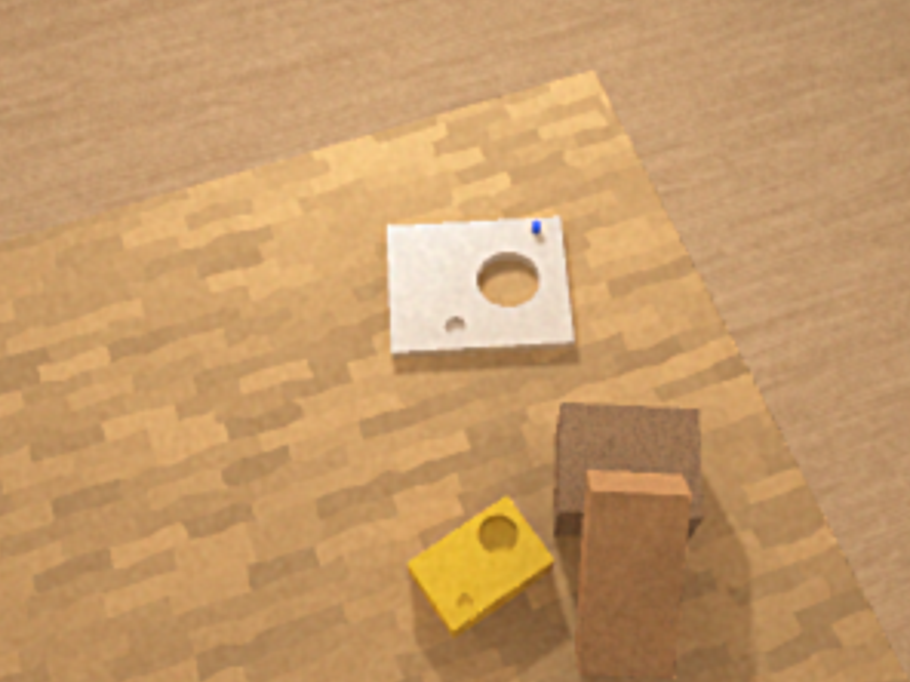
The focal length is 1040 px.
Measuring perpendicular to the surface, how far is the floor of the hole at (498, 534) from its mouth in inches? approximately 0.5 inches
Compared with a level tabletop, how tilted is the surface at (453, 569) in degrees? approximately 0 deg
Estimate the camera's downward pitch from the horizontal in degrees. approximately 63 deg
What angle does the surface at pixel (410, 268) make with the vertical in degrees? approximately 90 deg
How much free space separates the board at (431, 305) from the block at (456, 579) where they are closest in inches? approximately 5.0 inches
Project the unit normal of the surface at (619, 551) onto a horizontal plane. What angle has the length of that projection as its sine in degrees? approximately 37 deg
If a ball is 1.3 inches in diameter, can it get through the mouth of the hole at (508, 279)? yep
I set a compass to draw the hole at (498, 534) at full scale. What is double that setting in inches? approximately 1.1 inches
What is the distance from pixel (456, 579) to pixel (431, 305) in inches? approximately 8.9 inches
